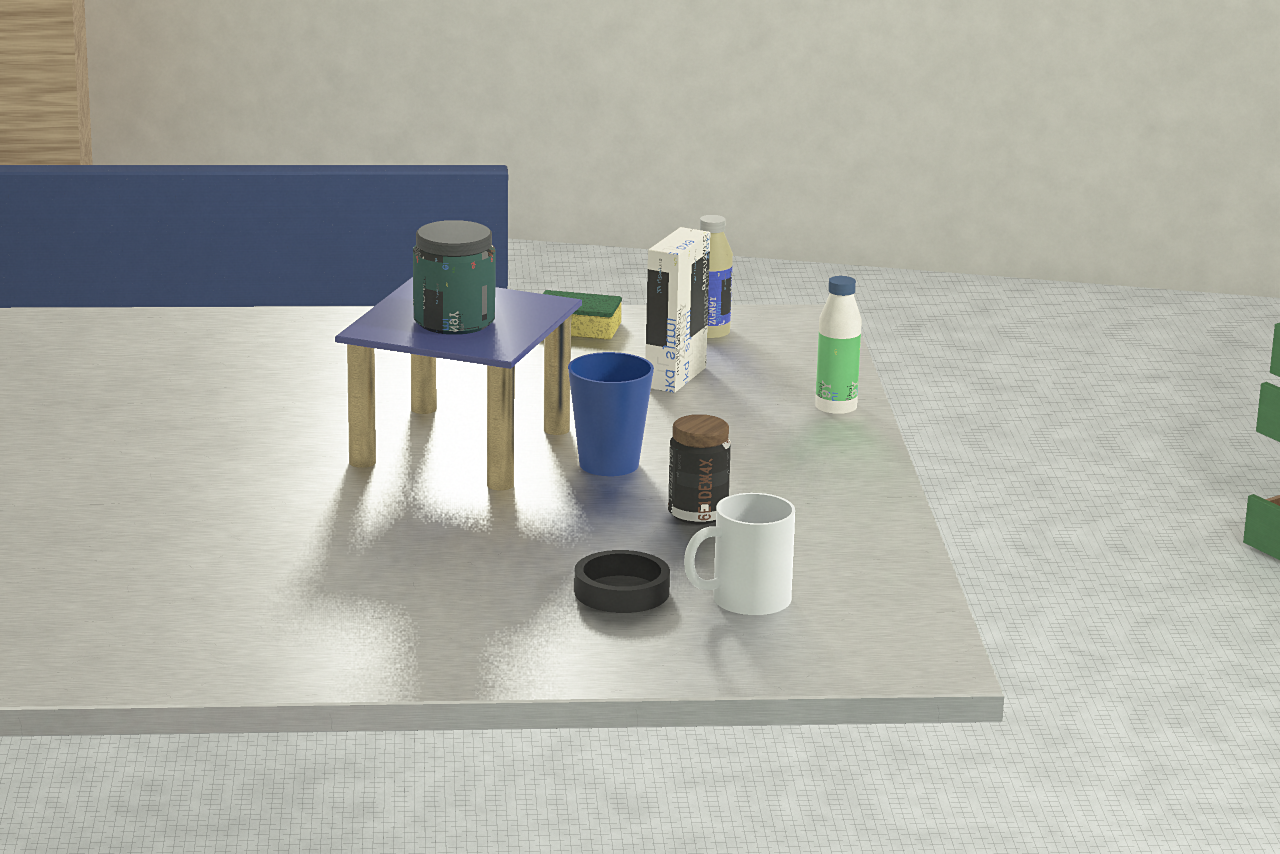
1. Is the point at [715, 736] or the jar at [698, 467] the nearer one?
The jar at [698, 467].
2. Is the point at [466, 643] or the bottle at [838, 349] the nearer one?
The point at [466, 643].
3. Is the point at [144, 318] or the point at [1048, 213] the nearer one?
The point at [144, 318].
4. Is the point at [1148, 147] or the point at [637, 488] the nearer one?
The point at [637, 488].
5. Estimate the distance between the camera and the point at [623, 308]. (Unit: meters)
3.69 m.
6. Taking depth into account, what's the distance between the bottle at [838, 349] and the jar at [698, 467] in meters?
0.36 m.
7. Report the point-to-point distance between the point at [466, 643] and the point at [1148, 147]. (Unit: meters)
3.01 m.
